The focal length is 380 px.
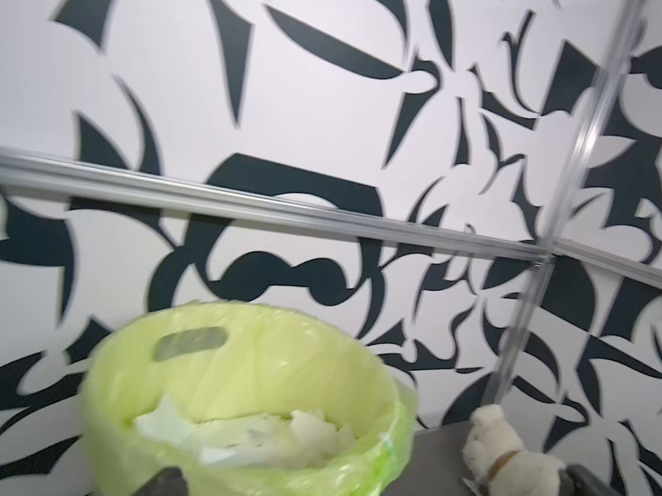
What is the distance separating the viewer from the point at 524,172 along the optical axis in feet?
2.610

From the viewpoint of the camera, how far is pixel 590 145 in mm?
809

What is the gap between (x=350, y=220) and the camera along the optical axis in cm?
60.4

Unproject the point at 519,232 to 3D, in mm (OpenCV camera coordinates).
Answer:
(432, -32, 841)

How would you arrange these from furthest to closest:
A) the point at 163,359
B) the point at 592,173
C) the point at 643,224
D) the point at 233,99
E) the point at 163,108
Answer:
the point at 592,173
the point at 643,224
the point at 233,99
the point at 163,108
the point at 163,359

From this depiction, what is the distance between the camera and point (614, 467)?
0.693m

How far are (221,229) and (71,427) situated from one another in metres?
0.306

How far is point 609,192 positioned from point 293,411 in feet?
2.503

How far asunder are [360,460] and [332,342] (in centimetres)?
18.3

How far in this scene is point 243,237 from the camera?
1.835ft

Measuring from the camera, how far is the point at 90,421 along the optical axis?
0.844 feet

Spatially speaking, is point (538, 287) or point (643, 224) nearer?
point (643, 224)

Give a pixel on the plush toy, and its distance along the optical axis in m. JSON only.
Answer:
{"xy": [514, 476], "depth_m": 0.594}

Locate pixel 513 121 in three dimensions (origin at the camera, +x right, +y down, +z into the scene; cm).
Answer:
(36.1, -23.3, 74.0)

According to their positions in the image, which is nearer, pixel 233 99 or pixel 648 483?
pixel 233 99

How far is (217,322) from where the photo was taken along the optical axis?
0.462 metres

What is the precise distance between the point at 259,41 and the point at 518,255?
65.4 centimetres

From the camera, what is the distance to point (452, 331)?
834 millimetres
